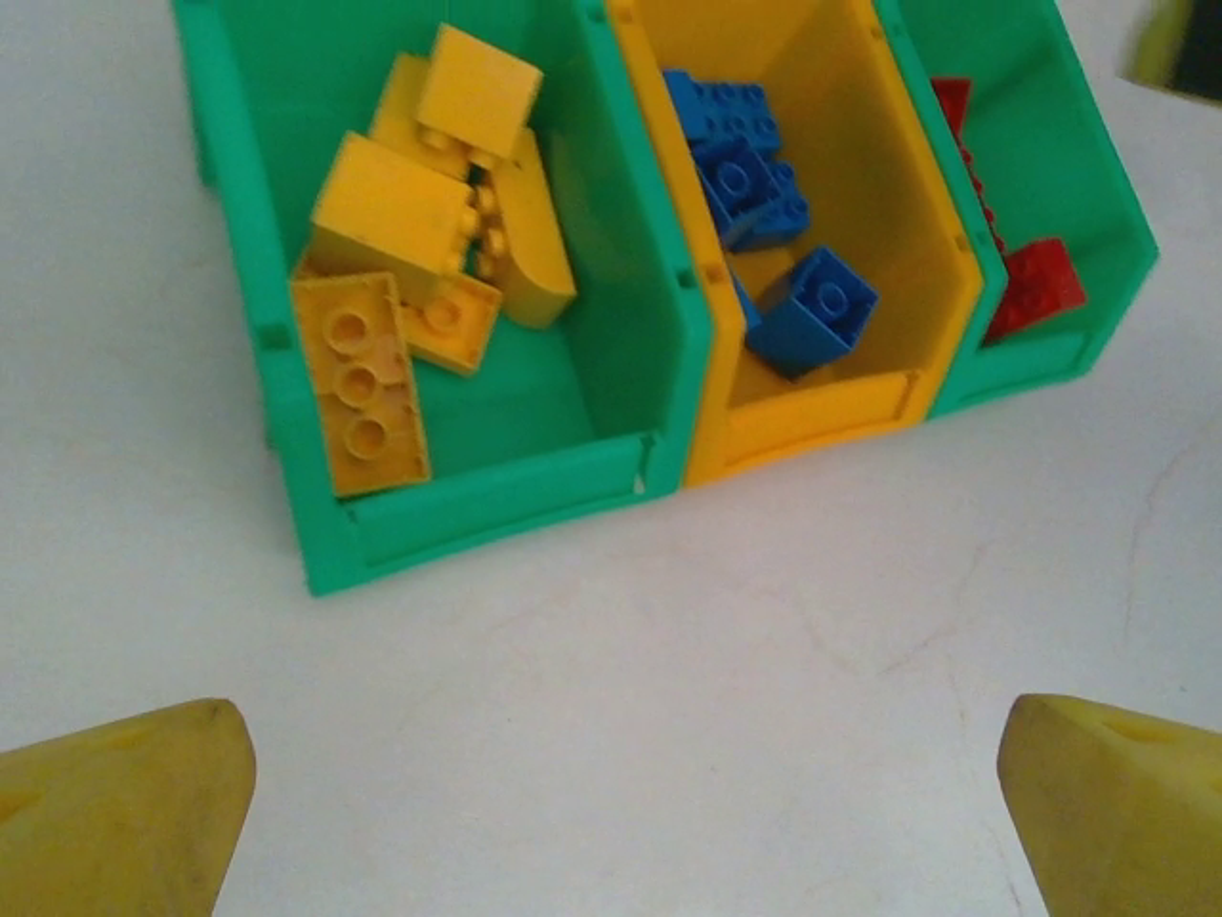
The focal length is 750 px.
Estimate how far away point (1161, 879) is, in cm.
6.8
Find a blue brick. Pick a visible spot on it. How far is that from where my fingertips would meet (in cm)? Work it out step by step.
Where the fingertips would meet: pixel (624, 736), depth ≈ 9.4 cm
Blue brick: pixel (816, 310), depth ≈ 28.5 cm
Forward = object depth - fingertip depth = 28.5 - 9.4 = 19.1 cm
Right of the fingertips ≈ 7.6 cm
Down from the fingertips ≈ -9.1 cm
Distance = √(forward² + right² + down²) = √(19.1² + 7.6² + (-9.1)²) = 22.5 cm
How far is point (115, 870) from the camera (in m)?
0.071
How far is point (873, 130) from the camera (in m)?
0.287
